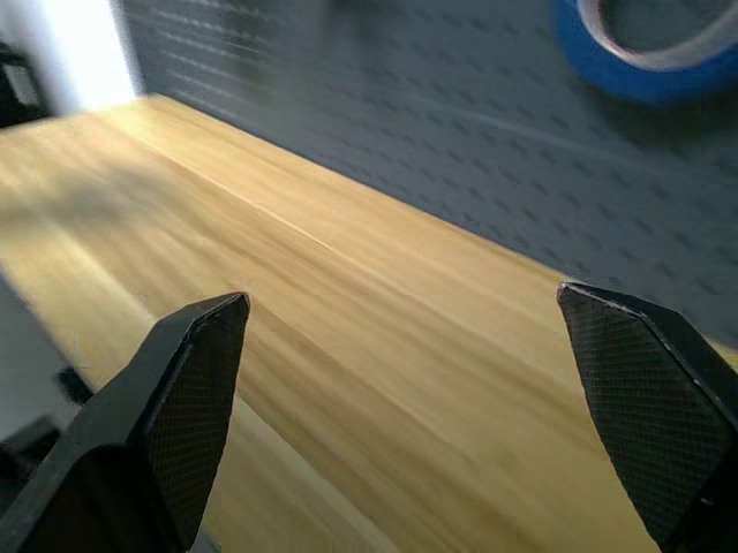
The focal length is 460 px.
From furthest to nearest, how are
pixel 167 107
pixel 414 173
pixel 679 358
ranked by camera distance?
pixel 167 107 → pixel 414 173 → pixel 679 358

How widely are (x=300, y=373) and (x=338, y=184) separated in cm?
25.0

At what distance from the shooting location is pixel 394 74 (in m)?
0.38

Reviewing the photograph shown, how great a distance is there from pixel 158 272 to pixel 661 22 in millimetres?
361

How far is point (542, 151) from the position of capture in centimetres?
32.4

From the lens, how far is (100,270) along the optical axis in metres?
0.35

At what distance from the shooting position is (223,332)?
8.6 centimetres

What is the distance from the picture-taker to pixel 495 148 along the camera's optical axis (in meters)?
0.35

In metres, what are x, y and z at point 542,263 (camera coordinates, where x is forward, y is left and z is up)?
(0.368, -0.146, 0.009)

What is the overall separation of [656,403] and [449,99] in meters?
0.33

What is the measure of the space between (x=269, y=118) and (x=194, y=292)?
0.27 metres

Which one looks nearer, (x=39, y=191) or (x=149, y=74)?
(x=39, y=191)

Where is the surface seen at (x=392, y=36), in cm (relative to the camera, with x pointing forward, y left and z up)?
(36.2, -2.4, 19.1)

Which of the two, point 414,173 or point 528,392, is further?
point 414,173

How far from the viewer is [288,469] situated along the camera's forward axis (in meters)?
0.22

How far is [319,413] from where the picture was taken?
0.25m

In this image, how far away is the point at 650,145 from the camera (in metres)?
0.27

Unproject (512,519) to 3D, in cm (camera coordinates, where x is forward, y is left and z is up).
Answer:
(20.9, -7.0, -11.4)

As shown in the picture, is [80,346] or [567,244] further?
[567,244]

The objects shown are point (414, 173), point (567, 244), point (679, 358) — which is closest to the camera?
point (679, 358)

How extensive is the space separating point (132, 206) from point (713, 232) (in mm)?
463

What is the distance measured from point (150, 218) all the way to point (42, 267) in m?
0.10

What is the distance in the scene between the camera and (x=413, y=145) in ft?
1.32
